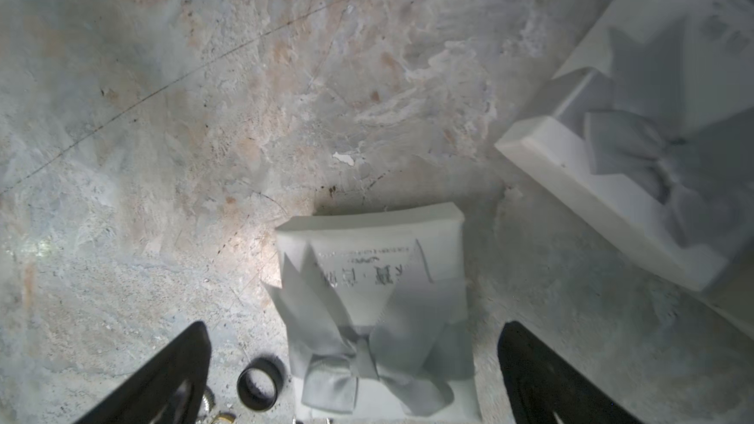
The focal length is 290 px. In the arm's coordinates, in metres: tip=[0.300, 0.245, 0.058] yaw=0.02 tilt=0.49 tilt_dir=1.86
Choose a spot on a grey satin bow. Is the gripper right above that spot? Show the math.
Grey satin bow: pixel (385, 356)
Going straight down, the gripper lands at: (356, 314)
Offset right in the image ≈ 0.012 m
Offset up in the image ≈ -0.012 m
Image right, in the arm's axes = (cos(yaw), sin(yaw)) = (cos(0.02), sin(0.02)) = (1.000, 0.020)
Image up, in the arm's axes = (-sin(yaw), cos(yaw)) = (-0.020, 1.000)
Move = offset right · image right + offset up · image up = 0.012 · (1.000, 0.020) + (-0.012) · (-0.020, 1.000) = (0.012, -0.012) m
Target = tip + move = (0.300, 0.245) + (0.012, -0.012) = (0.312, 0.233) m
Distance to move = √(0.012² + (-0.012)²) = 0.017 m
Lined up (within 0.02 m)? 0.017 < 0.02, so yes
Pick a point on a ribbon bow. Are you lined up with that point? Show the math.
Ribbon bow: pixel (631, 135)
Going straight down, the gripper lands at: (356, 314)
Offset right in the image ≈ 0.092 m
Offset up in the image ≈ 0.063 m
Image right, in the arm's axes = (cos(yaw), sin(yaw)) = (cos(0.02), sin(0.02)) = (1.000, 0.020)
Image up, in the arm's axes = (-sin(yaw), cos(yaw)) = (-0.020, 1.000)
Move = offset right · image right + offset up · image up = 0.092 · (1.000, 0.020) + 0.063 · (-0.020, 1.000) = (0.091, 0.065) m
Target = tip + move = (0.300, 0.245) + (0.091, 0.065) = (0.391, 0.310) m
Distance to move = √(0.091² + 0.065²) = 0.112 m
Lined up (within 0.02 m)? 0.112 ≥ 0.02, so no
